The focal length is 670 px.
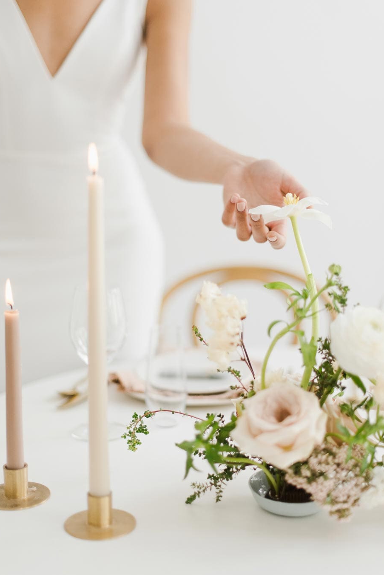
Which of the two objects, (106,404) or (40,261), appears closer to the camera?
(106,404)

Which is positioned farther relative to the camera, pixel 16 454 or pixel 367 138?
pixel 367 138

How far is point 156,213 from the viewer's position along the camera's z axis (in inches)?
128

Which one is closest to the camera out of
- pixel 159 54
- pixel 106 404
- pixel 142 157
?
pixel 106 404

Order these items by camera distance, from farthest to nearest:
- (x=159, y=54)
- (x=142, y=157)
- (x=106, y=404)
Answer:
1. (x=142, y=157)
2. (x=159, y=54)
3. (x=106, y=404)

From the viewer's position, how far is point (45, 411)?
111 cm

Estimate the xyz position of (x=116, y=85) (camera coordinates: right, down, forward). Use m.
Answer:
(-0.19, -0.52, 1.74)

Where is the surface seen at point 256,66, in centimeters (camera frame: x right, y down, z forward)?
(30, -103, 315)

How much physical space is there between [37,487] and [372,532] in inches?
15.4

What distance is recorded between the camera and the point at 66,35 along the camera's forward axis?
167 centimetres

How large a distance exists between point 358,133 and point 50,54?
75.6 inches

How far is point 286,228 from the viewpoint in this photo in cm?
109

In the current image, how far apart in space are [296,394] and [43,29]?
4.41 feet

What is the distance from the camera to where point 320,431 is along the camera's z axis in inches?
23.0

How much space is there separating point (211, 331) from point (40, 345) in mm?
1492

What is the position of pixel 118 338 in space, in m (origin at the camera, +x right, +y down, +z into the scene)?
(-0.12, 0.08, 1.09)

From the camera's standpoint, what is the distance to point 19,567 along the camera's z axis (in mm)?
645

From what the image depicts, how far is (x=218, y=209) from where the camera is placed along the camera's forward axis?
326cm

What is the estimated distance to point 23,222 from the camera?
5.70 feet

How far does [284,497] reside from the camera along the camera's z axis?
2.38ft

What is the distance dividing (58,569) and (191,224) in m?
2.67

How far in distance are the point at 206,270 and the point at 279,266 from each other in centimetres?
110
